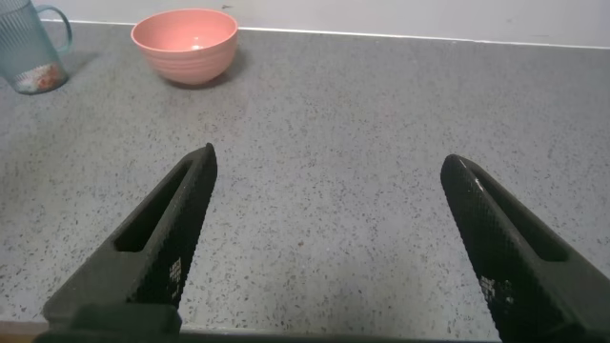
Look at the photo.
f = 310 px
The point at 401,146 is 0.0 centimeters above the countertop.
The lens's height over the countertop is 25.8 centimeters.
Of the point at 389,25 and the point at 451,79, the point at 451,79 is lower.
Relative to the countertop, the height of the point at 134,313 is 19.5 centimeters.
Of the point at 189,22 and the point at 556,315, the point at 556,315 is higher.
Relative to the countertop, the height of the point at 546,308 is 19.1 centimeters.
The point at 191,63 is 5.3 centimeters above the countertop.
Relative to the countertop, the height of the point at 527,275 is 19.0 centimeters.
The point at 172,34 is 4.5 centimeters above the countertop.
